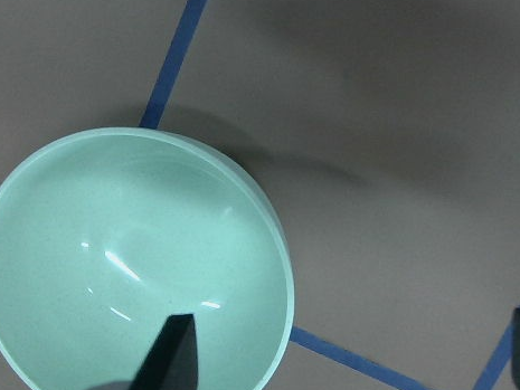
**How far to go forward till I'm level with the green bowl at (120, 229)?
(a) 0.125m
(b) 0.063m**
(a) 0.125m

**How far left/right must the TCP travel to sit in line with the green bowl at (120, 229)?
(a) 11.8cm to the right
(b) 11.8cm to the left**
(b) 11.8cm to the left

